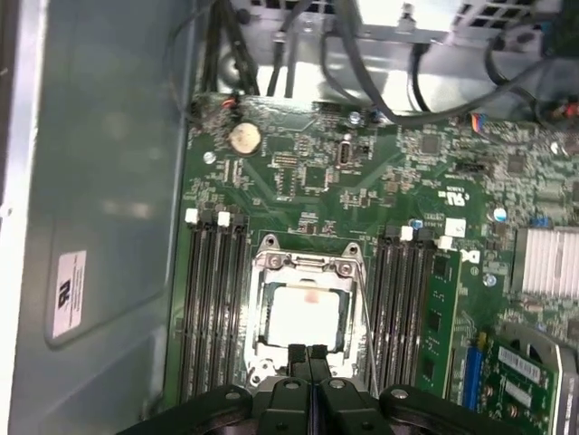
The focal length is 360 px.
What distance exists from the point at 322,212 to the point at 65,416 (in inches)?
6.72

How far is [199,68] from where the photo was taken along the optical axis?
252mm

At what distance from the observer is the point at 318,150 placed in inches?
9.46

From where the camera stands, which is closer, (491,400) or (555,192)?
(491,400)

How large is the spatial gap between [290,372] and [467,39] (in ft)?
0.826

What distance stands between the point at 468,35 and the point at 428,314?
0.194 meters

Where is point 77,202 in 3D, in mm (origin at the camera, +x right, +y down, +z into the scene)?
(-78, -7, 132)

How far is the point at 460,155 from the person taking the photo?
238 millimetres

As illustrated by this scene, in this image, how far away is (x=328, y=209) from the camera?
24.0 cm

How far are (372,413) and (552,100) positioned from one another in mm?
258

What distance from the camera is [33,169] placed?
0.311ft

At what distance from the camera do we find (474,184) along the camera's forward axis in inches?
9.36

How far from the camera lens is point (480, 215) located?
238 mm

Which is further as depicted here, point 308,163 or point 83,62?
point 308,163

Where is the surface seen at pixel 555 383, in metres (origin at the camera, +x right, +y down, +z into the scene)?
(0.128, 0.077, 0.169)

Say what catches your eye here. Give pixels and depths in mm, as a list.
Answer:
- cpu cover (303, 265): 235 mm
- case wall (100, 227): 151 mm
- thin locking lever (367, 318): 238 mm

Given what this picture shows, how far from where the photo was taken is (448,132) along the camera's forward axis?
0.238 meters

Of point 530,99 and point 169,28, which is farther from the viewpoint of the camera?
point 530,99
